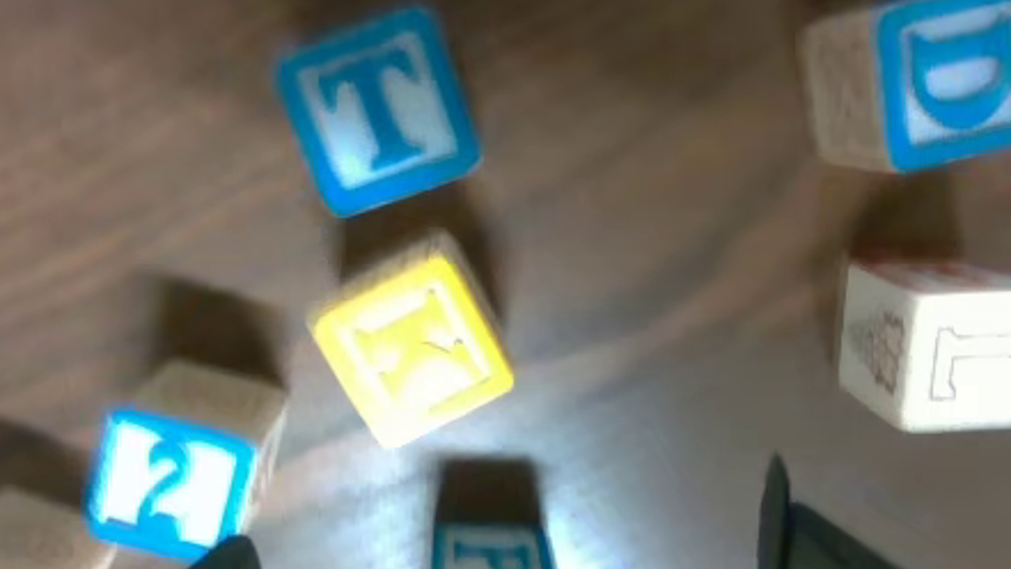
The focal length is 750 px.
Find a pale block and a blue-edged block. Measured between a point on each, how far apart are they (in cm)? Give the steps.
Pale block: at (947, 322), depth ≈ 14.9 cm
Blue-edged block: at (173, 466), depth ≈ 14.9 cm
Gap across the image ≈ 15.9 cm
Depth gap = 14.9 − 14.9 = 0.0 cm
Total distance = √(gap across the image² + depth gap²) = √(15.9² + 0.0²) = 15.9 cm
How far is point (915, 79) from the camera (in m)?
0.136
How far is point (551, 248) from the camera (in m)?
0.173
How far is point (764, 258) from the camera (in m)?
0.176
